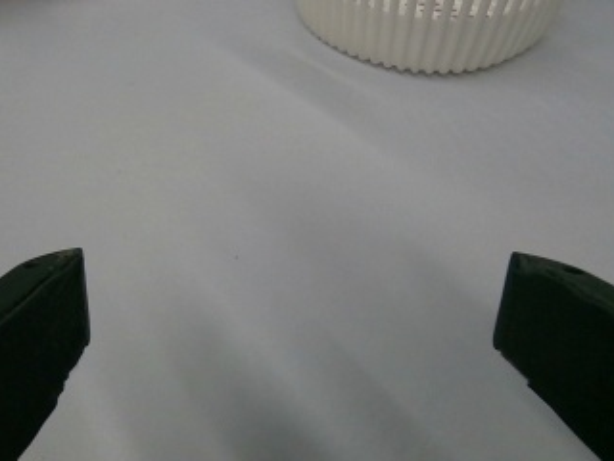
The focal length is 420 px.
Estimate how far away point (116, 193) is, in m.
0.196
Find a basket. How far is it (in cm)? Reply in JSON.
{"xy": [430, 31], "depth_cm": 19.8}
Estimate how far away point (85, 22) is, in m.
0.304
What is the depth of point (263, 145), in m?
0.203
